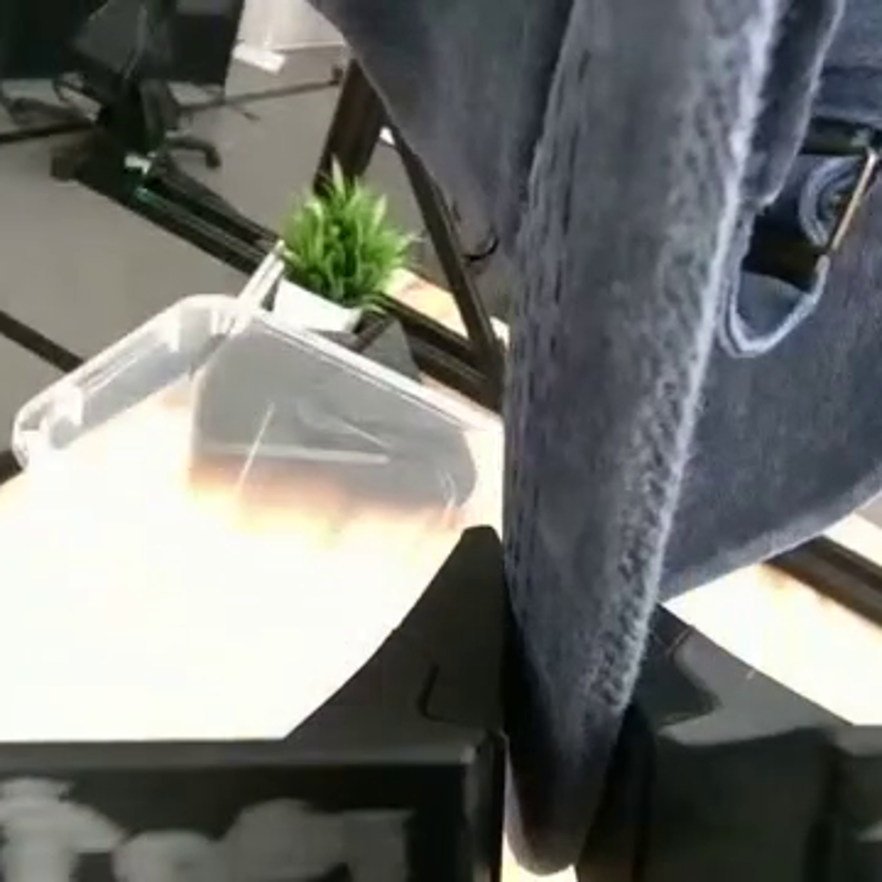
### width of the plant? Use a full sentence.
The plant measures 10 centimetres across.

